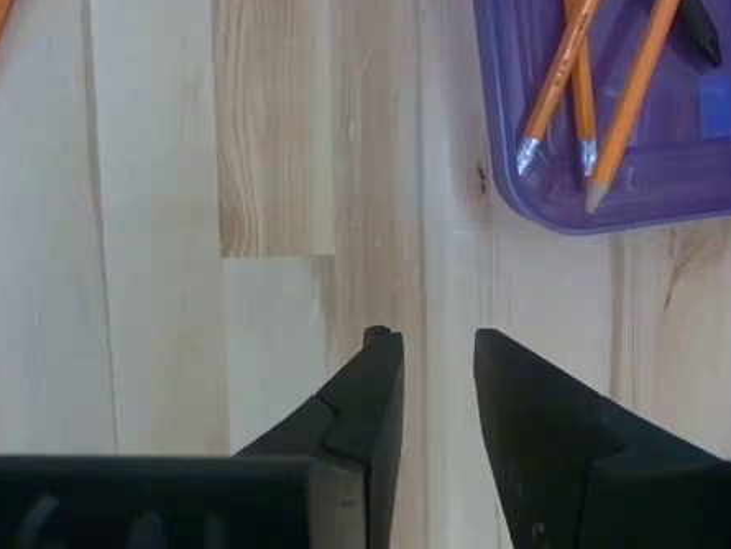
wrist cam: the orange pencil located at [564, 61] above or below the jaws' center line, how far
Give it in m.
0.05 up
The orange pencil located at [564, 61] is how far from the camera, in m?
0.20
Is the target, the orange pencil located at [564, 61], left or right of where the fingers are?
right
